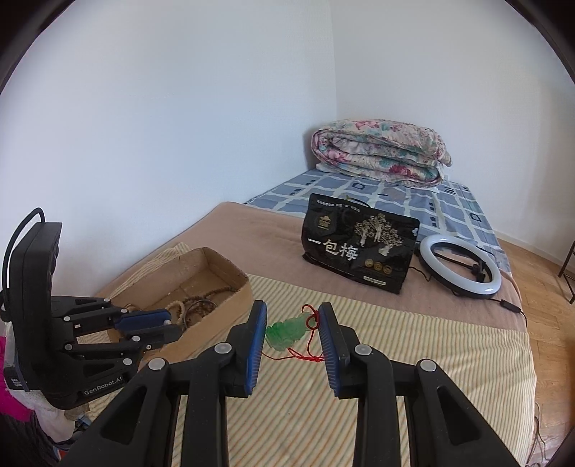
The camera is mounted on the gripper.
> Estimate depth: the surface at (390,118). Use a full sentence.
The distance between the camera and the surface at (390,118) comes out to 119.9 centimetres.
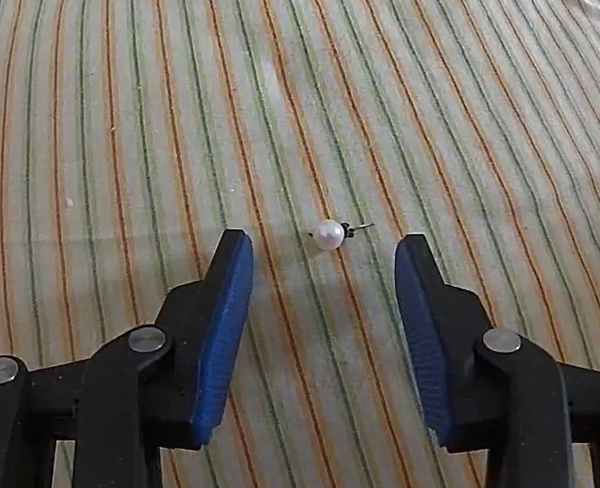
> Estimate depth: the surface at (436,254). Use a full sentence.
The distance between the camera and the surface at (436,254) comes out to 13.8 centimetres.
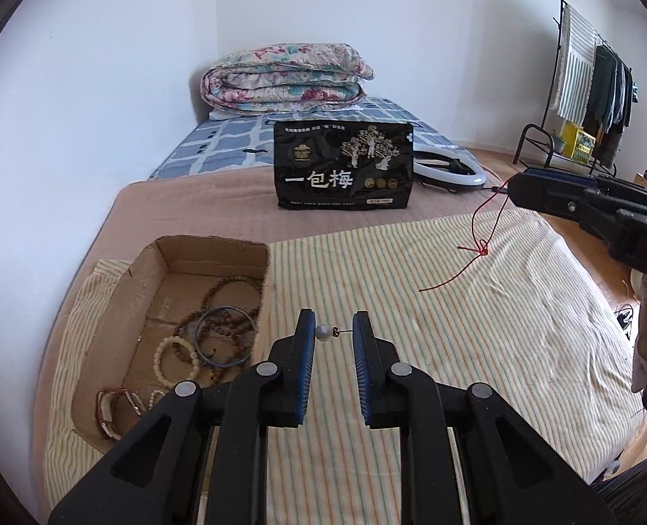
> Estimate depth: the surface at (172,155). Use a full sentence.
The distance between the camera and the surface at (172,155) comes out to 72.6 centimetres.
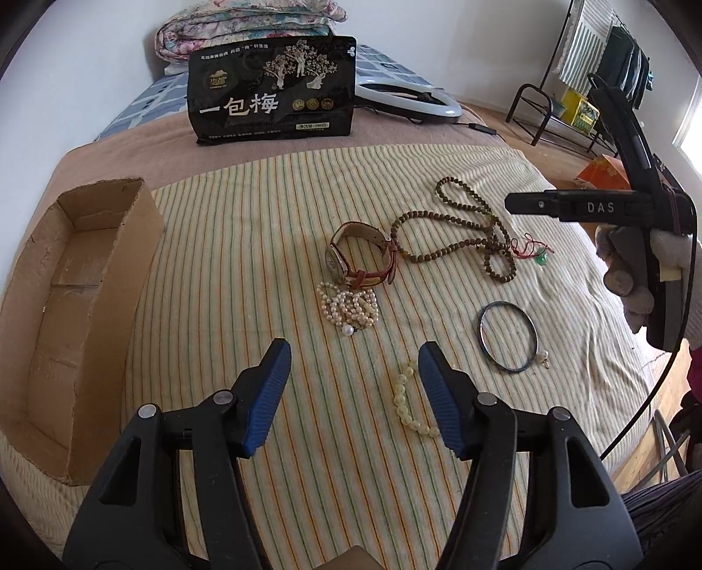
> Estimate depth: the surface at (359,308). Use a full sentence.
The distance between the camera and the surface at (359,308) comes out to 20.1 centimetres.
